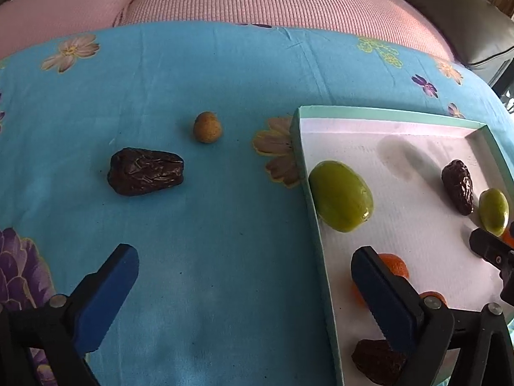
Input: Would the dark date be in the half of this photo touching the neighbouring image if the neighbour went on the right?
[1] yes
[2] no
Output: [2] no
Input: Which side of the photo is the dark date not on, right or left?
[1] right
[2] left
Output: [1] right
